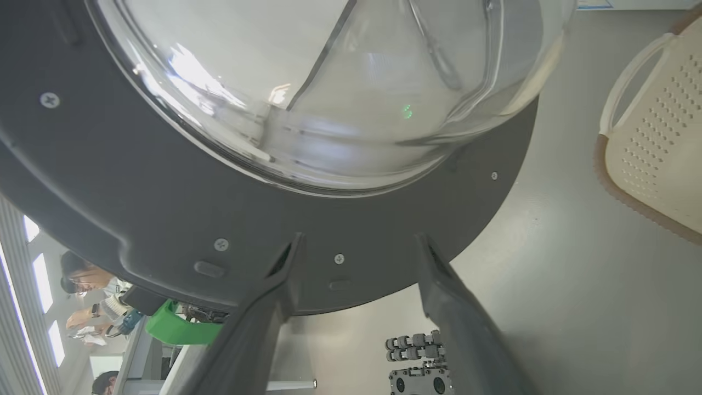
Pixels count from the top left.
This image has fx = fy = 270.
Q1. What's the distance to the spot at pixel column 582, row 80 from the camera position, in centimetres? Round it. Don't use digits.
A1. Forty-two centimetres

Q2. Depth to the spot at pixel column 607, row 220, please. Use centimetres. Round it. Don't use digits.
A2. Thirty-six centimetres

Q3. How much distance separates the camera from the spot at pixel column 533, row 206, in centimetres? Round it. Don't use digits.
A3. Forty-six centimetres

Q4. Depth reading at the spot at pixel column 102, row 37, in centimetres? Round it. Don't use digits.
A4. Twelve centimetres

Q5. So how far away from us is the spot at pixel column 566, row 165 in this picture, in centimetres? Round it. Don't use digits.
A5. Forty-three centimetres

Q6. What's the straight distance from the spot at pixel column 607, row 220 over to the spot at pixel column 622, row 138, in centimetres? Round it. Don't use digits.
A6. Fifteen centimetres

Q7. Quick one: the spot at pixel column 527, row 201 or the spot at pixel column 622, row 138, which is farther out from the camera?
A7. The spot at pixel column 527, row 201

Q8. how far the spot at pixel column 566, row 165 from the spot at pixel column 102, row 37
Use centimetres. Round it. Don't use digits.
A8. Fifty-six centimetres

